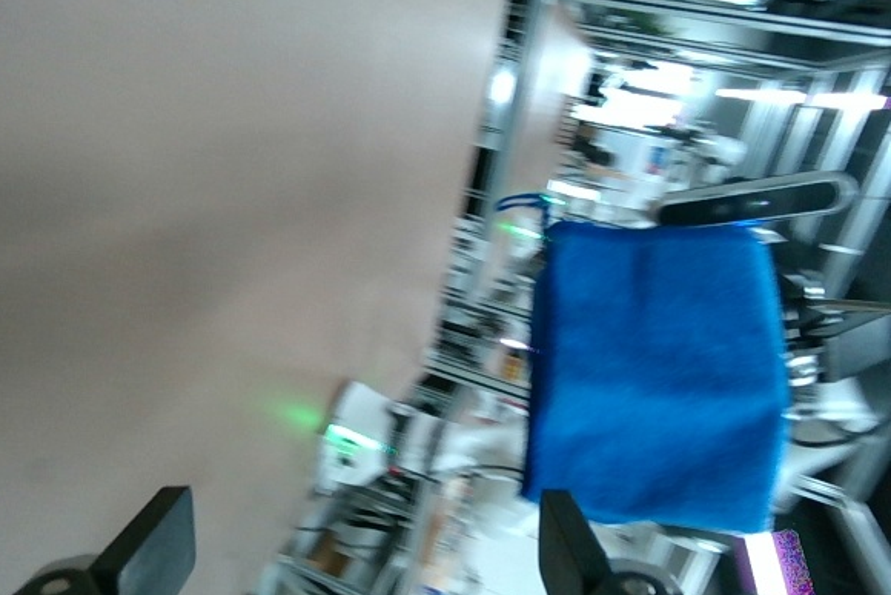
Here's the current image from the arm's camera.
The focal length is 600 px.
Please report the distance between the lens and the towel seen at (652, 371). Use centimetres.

25.8 centimetres

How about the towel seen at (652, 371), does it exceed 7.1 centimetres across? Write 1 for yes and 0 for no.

1

